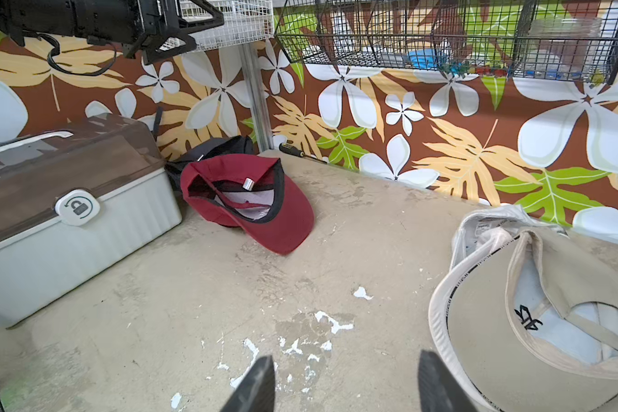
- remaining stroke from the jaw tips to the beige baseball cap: 21.1cm
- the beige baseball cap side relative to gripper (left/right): right
